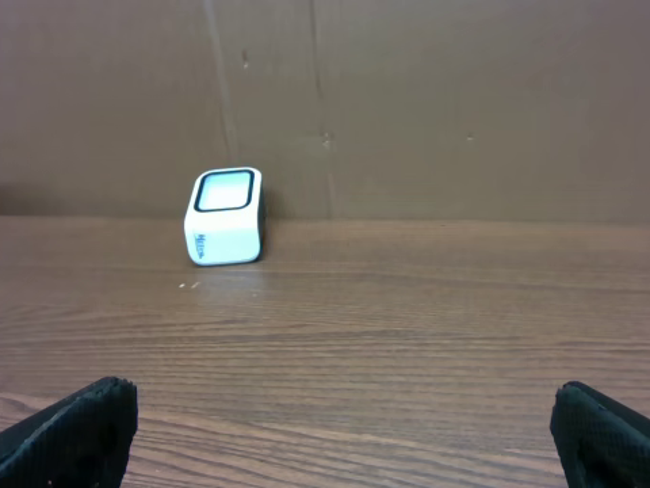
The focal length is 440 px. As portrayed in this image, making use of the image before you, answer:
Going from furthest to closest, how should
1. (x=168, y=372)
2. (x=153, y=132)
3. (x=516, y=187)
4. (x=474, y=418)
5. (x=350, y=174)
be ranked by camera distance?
(x=153, y=132) > (x=350, y=174) > (x=516, y=187) > (x=168, y=372) > (x=474, y=418)

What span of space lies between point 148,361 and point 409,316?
24.4 centimetres

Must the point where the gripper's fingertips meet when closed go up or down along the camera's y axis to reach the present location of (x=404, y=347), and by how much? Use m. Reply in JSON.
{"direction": "down", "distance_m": 0.057}

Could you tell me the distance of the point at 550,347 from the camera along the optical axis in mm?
365

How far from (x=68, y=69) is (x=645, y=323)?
802mm

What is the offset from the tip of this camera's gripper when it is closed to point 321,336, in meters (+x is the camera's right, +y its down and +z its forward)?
(-0.007, 0.052, 0.314)

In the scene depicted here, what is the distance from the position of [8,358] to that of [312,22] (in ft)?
1.622

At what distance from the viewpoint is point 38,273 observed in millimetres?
588

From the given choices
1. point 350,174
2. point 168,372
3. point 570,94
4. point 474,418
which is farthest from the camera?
point 350,174

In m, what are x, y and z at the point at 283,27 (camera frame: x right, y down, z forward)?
(-0.052, -0.277, 0.562)

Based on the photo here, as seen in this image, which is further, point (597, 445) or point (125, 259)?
point (125, 259)

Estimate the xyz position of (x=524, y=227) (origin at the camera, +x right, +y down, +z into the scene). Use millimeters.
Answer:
(268, -23, 575)

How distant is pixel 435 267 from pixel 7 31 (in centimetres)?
70.9

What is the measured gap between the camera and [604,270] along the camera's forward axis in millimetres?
462

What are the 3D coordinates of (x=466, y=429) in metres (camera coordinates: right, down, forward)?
(0.099, 0.129, 0.300)

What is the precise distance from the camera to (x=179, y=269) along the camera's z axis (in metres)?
0.558

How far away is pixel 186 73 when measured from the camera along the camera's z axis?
62.2 centimetres

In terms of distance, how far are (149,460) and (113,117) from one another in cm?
55.0

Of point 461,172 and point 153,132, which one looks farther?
point 153,132

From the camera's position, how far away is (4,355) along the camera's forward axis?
42.9 centimetres

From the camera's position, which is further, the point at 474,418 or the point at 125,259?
the point at 125,259

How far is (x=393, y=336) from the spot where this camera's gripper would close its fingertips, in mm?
314

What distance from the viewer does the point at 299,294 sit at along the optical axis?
47.9 centimetres

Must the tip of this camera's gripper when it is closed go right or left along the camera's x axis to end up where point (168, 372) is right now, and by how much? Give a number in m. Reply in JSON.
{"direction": "left", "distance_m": 0.139}

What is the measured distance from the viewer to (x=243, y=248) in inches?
21.53

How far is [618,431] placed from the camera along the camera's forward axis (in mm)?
70

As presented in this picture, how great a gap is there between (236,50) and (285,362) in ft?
1.391
